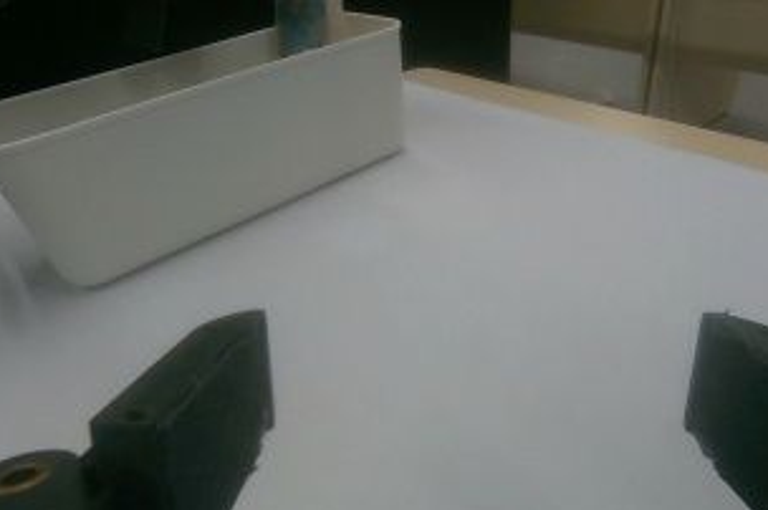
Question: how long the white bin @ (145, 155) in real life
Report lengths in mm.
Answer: 259 millimetres

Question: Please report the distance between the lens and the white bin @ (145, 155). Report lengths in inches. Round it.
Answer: 12 inches

